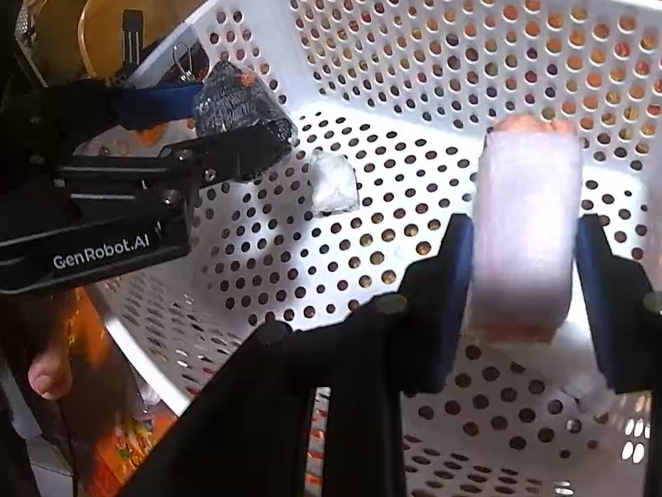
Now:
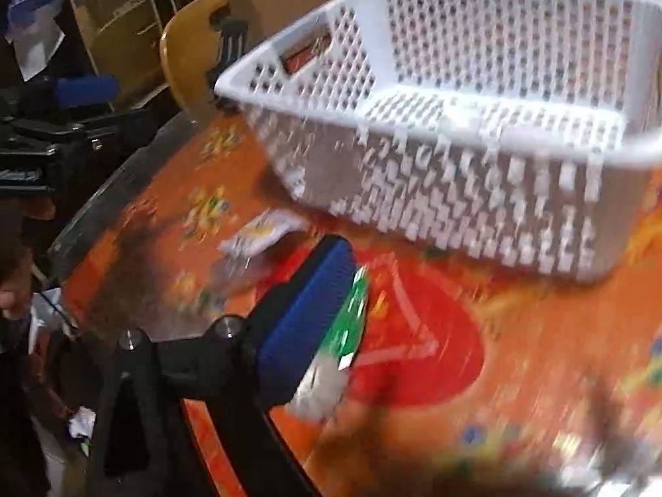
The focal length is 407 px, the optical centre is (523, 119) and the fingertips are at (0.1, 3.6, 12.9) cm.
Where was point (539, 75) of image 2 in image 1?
[517, 110]
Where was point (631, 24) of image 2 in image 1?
out of view
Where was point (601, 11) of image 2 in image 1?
[627, 34]
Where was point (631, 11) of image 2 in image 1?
out of view
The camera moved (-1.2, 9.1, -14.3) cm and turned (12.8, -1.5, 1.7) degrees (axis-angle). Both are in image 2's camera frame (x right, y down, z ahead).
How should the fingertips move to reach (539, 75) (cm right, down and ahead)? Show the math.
Same point in image 1: (517, 110)
Lens distortion: small
Corrected for the turn = (517, 110) rotated by (-12.8, 1.5, -1.7) degrees = (529, 202)
Parallax in y = 202 - 75 = 127 px
Pixels from centre = 202 - 119 = 83 px
Depth = (focal length × move down - pixels from centre × move ahead) / parallax = (407 × 9.1 - 83 × (-14.3)) / 127 = (3703.7 - (-1186.9)) / 127 = 4890.6 / 127 = 38.5 cm
Right of the camera = (x - centre x) × depth / focal length = (539 - 523) × 38.5 / 407 = 1.5 cm
Down from the camera = (y - centre y) × depth / focal length = (75 - 119) × 38.5 / 407 = -4.2 cm
Offset = (right, down, depth) - fingertips = (1.5, -4.2, 38.5) - (0.1, 3.6, 12.9) = (1.4, -7.8, 25.6) cm
Would the fingertips close on that exact spot? no
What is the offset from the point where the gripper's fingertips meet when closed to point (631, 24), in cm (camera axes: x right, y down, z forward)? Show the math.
Same point in image 1: out of view, so can't triangulate
Depth by eye ≈ 32.7 cm
Right of the camera ≈ 9.1 cm
Down from the camera ≈ -8.0 cm
Offset = (right, down, depth) - fingertips = (9.1, -8.0, 32.7) - (0.1, 3.6, 12.9) = (9.0, -11.6, 19.8) cm
Would the fingertips close on that exact spot? no
